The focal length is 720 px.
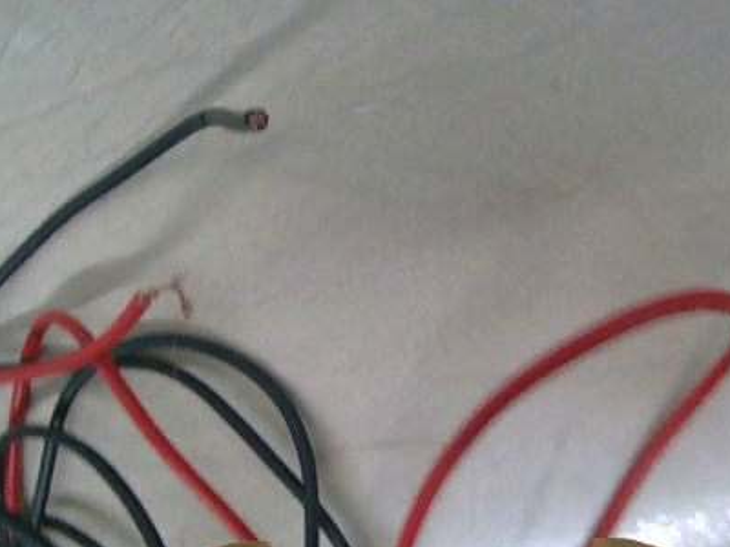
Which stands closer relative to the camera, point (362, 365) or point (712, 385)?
point (712, 385)

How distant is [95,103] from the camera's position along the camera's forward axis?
16.0 centimetres

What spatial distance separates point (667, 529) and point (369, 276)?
0.08m

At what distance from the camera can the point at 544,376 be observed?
0.456 feet

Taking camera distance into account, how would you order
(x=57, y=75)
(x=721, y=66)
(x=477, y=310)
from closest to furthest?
(x=721, y=66), (x=477, y=310), (x=57, y=75)

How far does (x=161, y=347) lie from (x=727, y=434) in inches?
4.74

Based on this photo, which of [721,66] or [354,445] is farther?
[354,445]

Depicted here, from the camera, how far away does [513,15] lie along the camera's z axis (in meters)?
0.13

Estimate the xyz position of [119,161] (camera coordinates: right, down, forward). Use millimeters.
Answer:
(-52, -24, 161)

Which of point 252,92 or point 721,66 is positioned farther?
point 252,92

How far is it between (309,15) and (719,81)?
0.08 m

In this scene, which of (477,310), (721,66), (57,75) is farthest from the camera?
(57,75)

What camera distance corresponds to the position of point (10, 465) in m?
0.18

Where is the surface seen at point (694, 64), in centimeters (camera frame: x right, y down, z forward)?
(5.7, -3.6, 12.2)

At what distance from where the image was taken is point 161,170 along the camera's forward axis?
0.16m

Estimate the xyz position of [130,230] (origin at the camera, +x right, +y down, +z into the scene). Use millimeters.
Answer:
(-51, -9, 163)

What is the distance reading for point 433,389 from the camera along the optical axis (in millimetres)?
147

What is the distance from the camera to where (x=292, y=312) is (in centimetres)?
15.4

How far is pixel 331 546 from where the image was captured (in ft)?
0.53

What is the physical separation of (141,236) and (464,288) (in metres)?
0.07

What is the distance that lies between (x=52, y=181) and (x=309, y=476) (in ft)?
0.28

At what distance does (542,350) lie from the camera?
138 millimetres

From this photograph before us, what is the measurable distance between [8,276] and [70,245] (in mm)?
19
